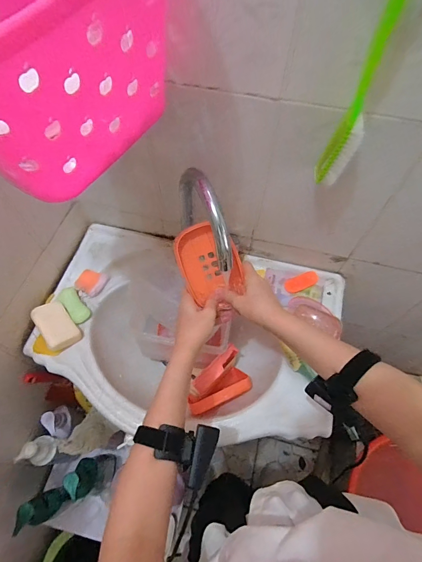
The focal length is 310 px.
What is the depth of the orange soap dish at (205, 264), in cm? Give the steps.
Edge pixels: (188, 227), (213, 297)
Physical size ~ 11.9 cm
Apparent size = sqrt((213 - 188)**2 + (297 - 227)**2) = 74 px
Distance = focal length * physical size / apparent size = 310 * 11.9 / 74 = 49.9 cm
